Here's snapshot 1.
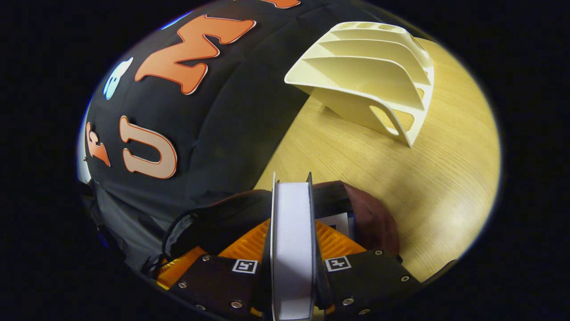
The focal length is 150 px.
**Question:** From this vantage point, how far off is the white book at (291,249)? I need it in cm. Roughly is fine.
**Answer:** 9 centimetres.

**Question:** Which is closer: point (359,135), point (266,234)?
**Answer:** Point (266,234).

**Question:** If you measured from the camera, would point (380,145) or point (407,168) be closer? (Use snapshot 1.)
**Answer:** Point (407,168).

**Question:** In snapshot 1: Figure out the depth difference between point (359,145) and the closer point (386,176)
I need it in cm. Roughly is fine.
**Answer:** 7 centimetres.

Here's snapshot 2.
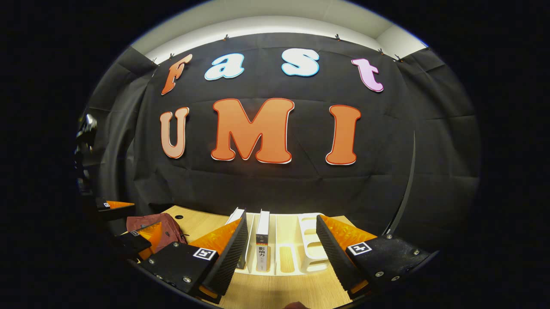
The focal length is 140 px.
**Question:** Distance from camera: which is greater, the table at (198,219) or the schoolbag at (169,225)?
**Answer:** The table.

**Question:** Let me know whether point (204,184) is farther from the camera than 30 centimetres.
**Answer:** Yep.

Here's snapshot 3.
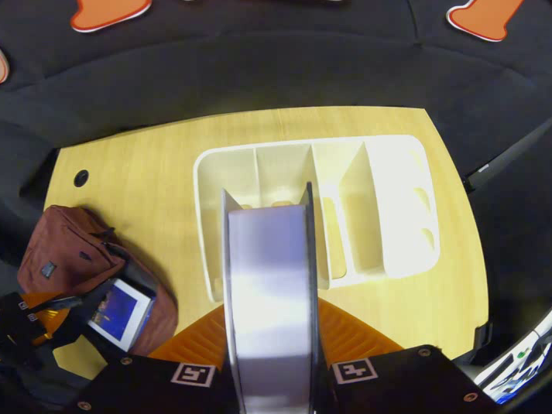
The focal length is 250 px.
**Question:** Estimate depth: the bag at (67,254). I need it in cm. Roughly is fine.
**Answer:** 35 centimetres.

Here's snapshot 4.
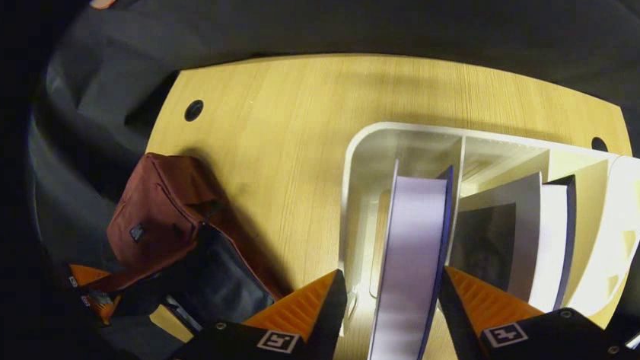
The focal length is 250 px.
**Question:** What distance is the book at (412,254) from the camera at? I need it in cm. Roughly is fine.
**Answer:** 11 centimetres.

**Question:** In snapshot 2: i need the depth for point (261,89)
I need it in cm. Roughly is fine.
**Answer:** 52 centimetres.

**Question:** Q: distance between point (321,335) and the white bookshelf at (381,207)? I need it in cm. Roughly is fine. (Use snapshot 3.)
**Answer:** 27 centimetres.

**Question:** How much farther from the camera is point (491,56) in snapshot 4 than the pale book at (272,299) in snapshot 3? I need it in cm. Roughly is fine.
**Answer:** 17 centimetres.

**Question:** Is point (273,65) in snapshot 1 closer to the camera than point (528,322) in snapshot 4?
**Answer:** Nope.

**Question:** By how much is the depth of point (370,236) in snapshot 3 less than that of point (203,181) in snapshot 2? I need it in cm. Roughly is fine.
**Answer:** 26 centimetres.

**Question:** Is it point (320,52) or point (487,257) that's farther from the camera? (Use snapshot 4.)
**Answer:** Point (320,52).

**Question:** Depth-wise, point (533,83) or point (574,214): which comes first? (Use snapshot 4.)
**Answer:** Point (574,214).

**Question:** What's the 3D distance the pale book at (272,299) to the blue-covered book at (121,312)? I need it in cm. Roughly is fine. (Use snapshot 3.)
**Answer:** 45 centimetres.

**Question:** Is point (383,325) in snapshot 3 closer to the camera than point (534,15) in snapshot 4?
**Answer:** Nope.

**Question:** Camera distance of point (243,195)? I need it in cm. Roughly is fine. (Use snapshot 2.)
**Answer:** 63 centimetres.

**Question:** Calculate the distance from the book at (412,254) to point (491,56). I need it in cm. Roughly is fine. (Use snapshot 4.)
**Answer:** 37 centimetres.

